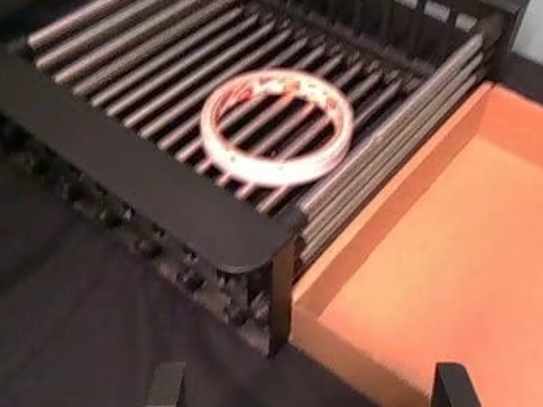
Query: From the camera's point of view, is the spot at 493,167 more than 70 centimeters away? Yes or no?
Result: no
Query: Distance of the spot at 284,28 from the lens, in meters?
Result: 0.460
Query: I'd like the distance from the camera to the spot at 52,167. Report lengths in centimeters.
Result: 37.3
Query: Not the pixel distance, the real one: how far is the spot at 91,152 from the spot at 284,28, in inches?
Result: 9.3
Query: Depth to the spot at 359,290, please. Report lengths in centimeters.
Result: 32.0
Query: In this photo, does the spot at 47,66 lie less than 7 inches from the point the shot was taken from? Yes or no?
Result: no
